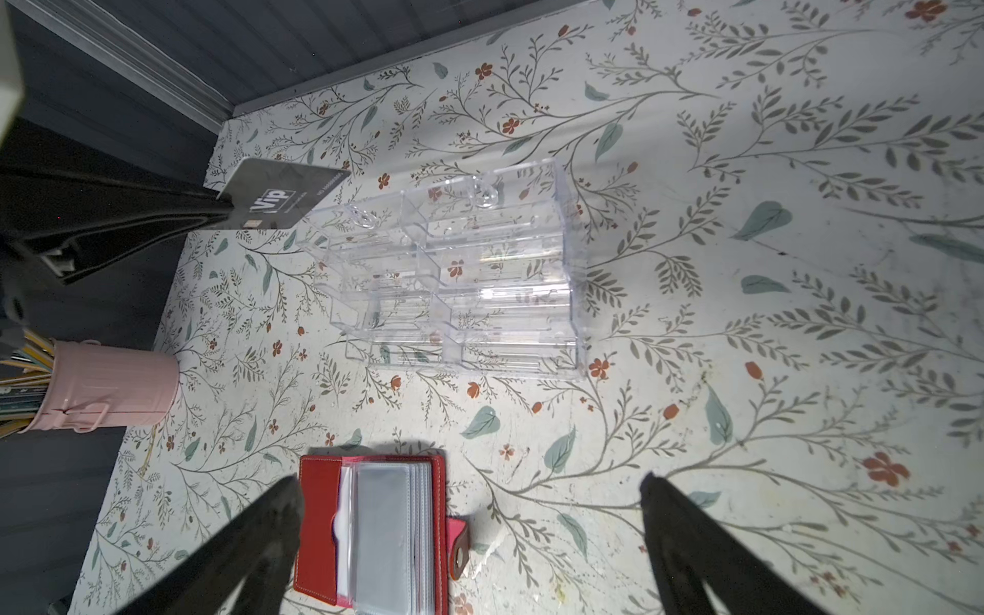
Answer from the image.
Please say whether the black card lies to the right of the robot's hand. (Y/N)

N

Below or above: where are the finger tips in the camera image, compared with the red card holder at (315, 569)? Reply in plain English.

The finger tips appear above the red card holder at (315, 569) in the camera image.

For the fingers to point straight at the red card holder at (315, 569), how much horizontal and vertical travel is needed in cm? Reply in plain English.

Approximately 14.0 centimeters left and 23.4 centimeters down.

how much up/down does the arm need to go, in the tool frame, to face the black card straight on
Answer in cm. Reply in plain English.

Moving 5.6 centimeters up aligns it.

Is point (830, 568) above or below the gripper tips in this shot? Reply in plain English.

In the shot, point (830, 568) is below the gripper tips.

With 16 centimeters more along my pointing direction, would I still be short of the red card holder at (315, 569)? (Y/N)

N

